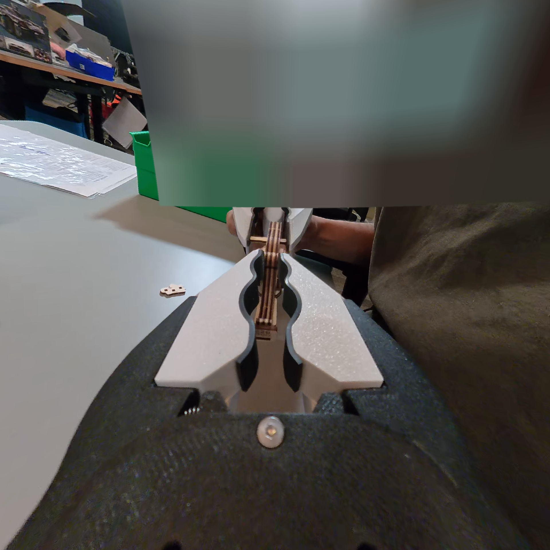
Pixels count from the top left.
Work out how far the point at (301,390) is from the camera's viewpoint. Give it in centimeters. I'd say 7.6 centimeters.
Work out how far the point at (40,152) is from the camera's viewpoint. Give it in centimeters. Somewhere near 43.7 centimeters.
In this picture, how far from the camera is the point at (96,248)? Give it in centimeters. It's 28.3 centimeters away.
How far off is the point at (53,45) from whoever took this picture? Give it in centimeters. Roughly 188.6 centimeters.
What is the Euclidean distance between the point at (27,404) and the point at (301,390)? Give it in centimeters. Somewhere around 18.8 centimeters.
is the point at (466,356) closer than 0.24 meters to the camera Yes
